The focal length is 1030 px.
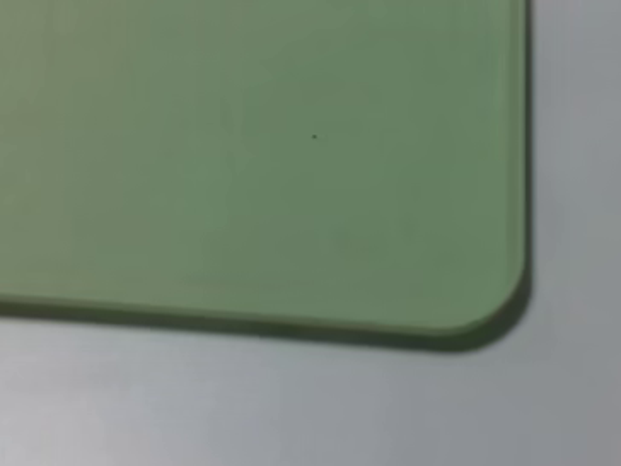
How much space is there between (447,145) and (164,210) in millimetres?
116

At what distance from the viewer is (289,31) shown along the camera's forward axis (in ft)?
1.479

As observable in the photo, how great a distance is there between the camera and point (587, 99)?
1.415 ft

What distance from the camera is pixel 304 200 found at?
1.343ft

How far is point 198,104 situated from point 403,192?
94 mm

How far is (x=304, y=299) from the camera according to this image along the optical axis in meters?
0.389

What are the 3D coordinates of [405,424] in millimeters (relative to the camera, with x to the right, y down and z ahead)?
(33, 67, 366)

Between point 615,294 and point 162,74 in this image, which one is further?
point 162,74

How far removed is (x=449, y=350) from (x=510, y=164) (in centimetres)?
8.4

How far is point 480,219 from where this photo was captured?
1.321 ft

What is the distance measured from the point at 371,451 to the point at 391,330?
0.144ft

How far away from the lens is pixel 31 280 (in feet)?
1.301

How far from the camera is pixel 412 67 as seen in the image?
44.0 centimetres

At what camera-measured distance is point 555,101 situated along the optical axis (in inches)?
16.97

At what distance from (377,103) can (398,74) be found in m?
0.018

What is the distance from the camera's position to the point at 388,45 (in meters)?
0.446

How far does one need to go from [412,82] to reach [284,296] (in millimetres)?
112

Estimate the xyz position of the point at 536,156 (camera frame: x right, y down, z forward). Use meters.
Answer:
(0.092, -0.031, 0.418)

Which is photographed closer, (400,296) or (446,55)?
(400,296)

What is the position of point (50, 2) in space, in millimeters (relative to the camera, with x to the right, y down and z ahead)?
(-114, -102, 462)
